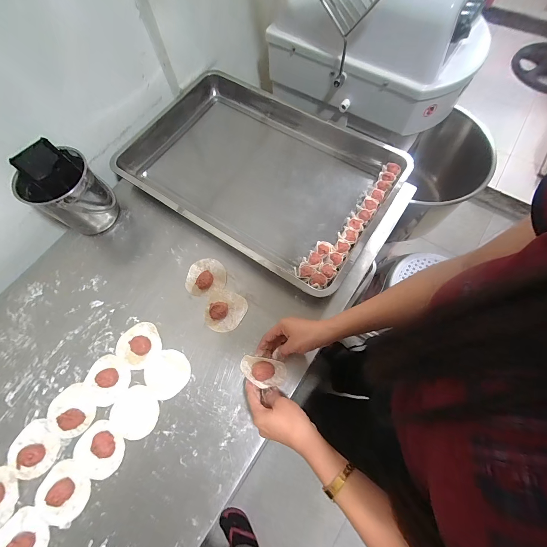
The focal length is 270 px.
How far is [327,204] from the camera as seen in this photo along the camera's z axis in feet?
2.028

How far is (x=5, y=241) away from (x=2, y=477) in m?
0.429

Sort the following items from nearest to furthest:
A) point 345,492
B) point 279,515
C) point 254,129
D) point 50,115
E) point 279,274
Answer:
point 345,492, point 279,274, point 50,115, point 254,129, point 279,515

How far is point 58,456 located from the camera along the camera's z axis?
44.6 cm

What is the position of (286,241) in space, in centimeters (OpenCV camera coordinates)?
(2.9, -7.0, 58.0)

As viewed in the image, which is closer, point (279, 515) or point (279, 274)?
point (279, 274)

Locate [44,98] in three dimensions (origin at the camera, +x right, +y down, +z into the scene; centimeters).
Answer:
(-45.6, -34.8, 53.1)

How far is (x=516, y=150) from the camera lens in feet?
4.721

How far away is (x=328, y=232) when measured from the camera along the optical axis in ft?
1.904

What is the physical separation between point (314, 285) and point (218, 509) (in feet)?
1.281

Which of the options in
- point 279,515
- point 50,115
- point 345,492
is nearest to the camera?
point 345,492

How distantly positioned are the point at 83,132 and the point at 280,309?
0.594 meters

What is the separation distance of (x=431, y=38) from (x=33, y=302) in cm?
101.5

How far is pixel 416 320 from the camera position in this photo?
14.99 inches

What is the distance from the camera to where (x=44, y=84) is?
0.521m

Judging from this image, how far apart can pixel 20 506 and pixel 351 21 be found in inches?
43.44

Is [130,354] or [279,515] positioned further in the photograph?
[279,515]

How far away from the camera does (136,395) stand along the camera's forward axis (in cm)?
47.5

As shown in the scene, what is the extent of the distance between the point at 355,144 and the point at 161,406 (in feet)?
2.221

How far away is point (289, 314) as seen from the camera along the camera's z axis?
0.526 m

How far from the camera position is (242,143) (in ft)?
2.432

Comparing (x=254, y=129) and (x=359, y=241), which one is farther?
(x=254, y=129)

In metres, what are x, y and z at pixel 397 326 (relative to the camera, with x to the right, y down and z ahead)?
(0.180, 0.076, 0.386)
